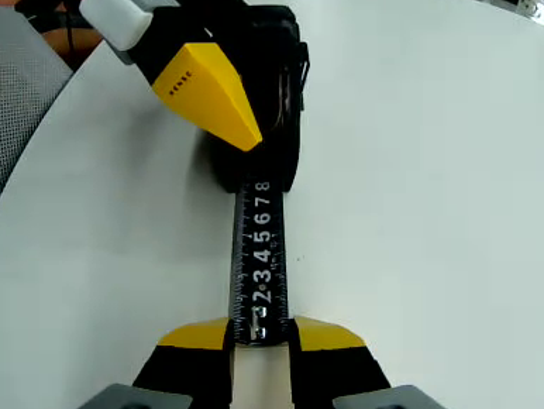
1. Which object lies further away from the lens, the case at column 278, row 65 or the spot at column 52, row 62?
The spot at column 52, row 62.
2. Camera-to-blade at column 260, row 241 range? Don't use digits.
Thirteen centimetres.
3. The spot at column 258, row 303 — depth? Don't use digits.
Twelve centimetres.
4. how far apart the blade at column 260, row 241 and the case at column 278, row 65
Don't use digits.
Eight centimetres.
